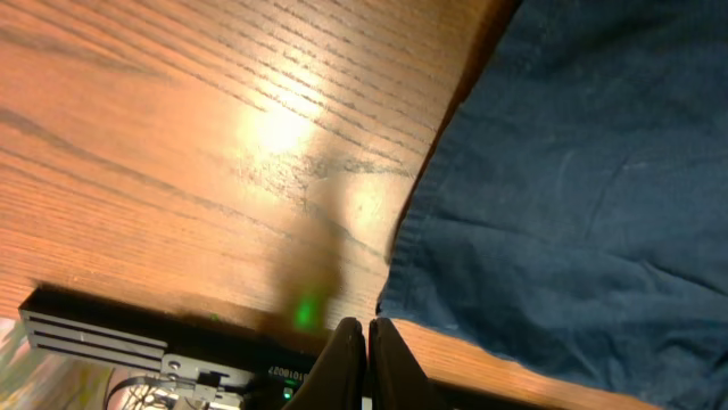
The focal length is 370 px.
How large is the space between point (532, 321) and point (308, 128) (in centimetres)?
21.3

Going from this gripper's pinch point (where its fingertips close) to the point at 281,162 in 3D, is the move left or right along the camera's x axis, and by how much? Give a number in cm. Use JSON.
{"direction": "left", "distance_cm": 4.6}

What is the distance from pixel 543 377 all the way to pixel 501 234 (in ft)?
0.628

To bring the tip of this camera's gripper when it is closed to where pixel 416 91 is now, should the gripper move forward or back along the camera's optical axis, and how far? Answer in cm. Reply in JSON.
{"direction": "forward", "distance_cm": 8.2}

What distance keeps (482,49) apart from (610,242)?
15.1 cm

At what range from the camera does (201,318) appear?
29.6 centimetres

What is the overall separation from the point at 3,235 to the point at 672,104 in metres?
0.403

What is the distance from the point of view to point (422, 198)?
8.36 inches

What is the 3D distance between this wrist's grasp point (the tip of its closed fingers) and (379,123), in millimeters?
119

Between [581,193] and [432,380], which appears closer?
[581,193]

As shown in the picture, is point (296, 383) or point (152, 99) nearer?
point (152, 99)

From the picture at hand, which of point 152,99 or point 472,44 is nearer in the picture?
point 472,44

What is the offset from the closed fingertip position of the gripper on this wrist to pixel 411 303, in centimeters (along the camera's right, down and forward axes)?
(3.1, 3.2, 15.4)

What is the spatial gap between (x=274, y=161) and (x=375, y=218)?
69 mm

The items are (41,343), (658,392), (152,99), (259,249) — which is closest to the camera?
(152,99)

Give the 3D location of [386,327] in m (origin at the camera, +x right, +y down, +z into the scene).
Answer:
(0.004, 0.028, 0.086)

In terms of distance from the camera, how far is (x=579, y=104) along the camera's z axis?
177 millimetres

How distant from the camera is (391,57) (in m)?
0.167

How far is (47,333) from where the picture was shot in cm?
27.5

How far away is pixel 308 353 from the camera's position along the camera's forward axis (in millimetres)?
322

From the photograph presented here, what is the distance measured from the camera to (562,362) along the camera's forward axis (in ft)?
0.945

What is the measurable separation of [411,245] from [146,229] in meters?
0.171

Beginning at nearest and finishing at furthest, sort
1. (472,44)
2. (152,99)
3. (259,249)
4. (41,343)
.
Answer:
1. (472,44)
2. (152,99)
3. (259,249)
4. (41,343)

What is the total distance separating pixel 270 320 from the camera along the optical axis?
11.62 inches

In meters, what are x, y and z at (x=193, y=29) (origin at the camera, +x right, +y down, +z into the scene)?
(-0.077, -0.078, 0.162)

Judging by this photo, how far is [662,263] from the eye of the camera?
9.32 inches

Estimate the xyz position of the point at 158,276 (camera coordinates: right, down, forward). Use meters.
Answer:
(-0.151, 0.051, 0.266)
